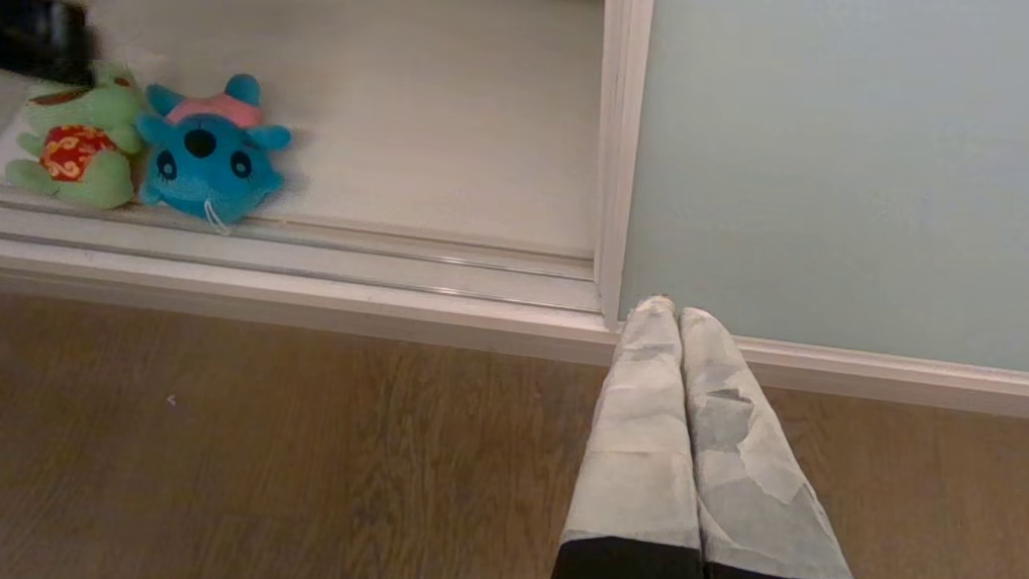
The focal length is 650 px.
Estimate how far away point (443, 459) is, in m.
0.731
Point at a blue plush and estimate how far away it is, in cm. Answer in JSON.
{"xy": [212, 177], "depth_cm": 68.5}
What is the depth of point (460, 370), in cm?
77.9
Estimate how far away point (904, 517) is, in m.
0.785
